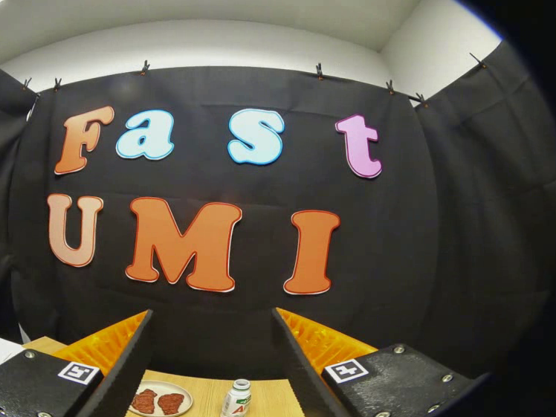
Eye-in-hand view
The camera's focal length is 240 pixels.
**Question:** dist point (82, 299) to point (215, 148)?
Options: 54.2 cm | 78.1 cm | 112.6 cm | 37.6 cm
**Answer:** 78.1 cm

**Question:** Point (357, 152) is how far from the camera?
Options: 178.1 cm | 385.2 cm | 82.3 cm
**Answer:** 82.3 cm

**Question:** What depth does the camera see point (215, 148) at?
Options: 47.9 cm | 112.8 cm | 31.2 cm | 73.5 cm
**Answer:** 73.5 cm

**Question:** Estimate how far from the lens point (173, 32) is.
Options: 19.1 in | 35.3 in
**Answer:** 35.3 in

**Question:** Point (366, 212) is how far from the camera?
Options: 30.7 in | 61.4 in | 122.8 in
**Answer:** 30.7 in

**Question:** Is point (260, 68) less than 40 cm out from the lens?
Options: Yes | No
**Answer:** No

